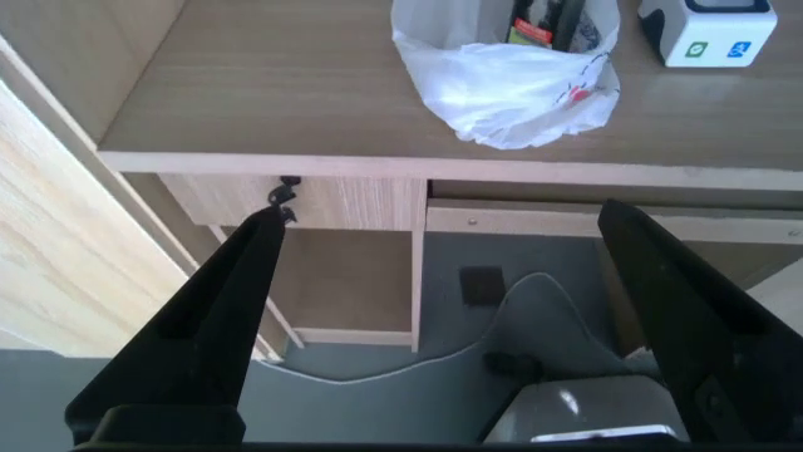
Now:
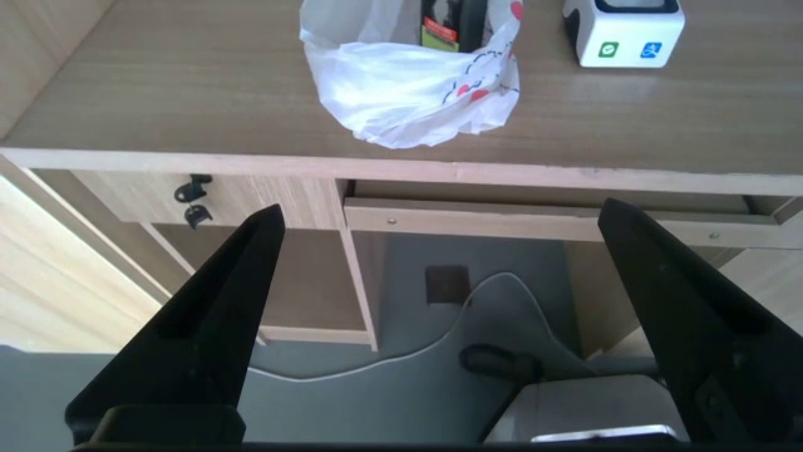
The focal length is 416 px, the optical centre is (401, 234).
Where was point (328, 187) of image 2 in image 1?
[418, 188]
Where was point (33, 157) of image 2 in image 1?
[129, 160]
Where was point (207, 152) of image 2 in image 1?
[309, 154]
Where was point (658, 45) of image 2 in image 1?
[746, 45]
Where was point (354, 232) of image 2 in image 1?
[426, 234]
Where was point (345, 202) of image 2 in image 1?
[429, 203]
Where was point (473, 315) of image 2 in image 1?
[511, 315]
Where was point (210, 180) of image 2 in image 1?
[298, 182]
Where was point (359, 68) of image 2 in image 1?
[476, 69]
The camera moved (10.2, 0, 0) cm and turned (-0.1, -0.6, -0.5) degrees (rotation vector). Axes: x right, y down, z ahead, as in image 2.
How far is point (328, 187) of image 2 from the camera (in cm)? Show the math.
Match in image 1: (418, 188)
Lens distortion: small
With the camera's turn undone = (418, 188) rotated by (0.1, 0.6, 0.5) degrees = (423, 187)
Shift in x = 423 - 328 = 95 px
Pixels from centre = 423 - 401 = 22 px
Depth = (focal length · move right - pixels from centre · move ahead) / shift = (416 · 10.2 - 22 · 0) / 95 = (4243.2 - 0) / 95 = 4243.2 / 95 = 44.7 cm
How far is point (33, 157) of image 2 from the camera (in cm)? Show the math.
Match in image 1: (129, 160)
Lens distortion: small
With the camera's turn undone = (129, 160) rotated by (0.1, 0.6, 0.5) degrees = (136, 157)
Shift in x = 136 - 33 = 103 px
Pixels from centre = 136 - 401 = -265 px
Depth = (focal length · move right - pixels from centre · move ahead) / shift = (416 · 10.2 - (-265) · 0) / 103 = (4243.2 - 0) / 103 = 4243.2 / 103 = 41.2 cm
